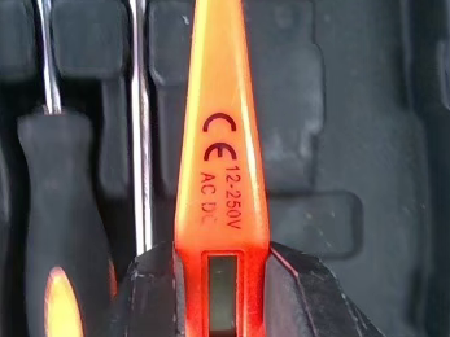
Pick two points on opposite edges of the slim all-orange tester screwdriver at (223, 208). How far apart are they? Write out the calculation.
Real size ≈ 1.6 cm
Edges: (178, 208), (266, 208)
Size in the image = 266 - 178 = 88 px
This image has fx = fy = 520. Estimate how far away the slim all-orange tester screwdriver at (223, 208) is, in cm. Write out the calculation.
Distance = focal length * real size / size in the image = 520 * 1.6 / 88 = 9.5 cm
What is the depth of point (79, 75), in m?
0.122
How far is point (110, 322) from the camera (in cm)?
7.1
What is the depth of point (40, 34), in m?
0.122
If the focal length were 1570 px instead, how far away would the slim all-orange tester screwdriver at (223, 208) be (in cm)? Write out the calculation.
Distance = focal length * real size / size in the image = 1570 * 1.6 / 88 = 28.5 cm
